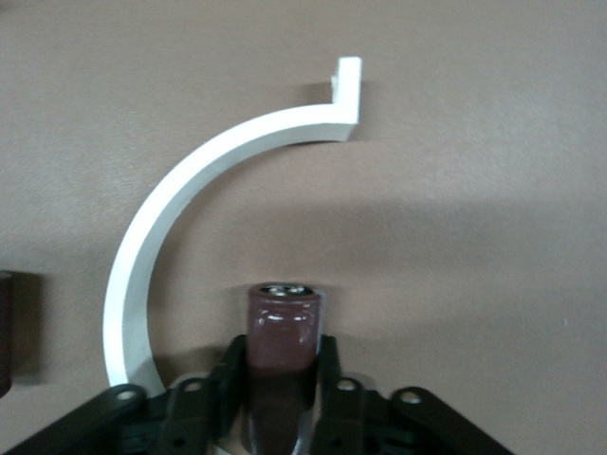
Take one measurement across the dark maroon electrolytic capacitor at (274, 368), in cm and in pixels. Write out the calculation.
Actual size ≈ 2.5 cm
Edge pixels: (249, 368), (316, 370)
Size in pixels = √((316 - 249)² + (370 - 368)²) = 67 px
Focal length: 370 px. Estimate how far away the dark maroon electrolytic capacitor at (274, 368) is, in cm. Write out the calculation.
Depth = focal length · actual size / size in pixels = 370 · 2.5 / 67 = 13.8 cm
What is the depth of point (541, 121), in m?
0.160
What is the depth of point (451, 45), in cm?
15.5
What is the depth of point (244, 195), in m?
0.153
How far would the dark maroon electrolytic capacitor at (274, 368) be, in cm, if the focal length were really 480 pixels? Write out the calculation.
Depth = focal length · actual size / size in pixels = 480 · 2.5 / 67 = 17.9 cm
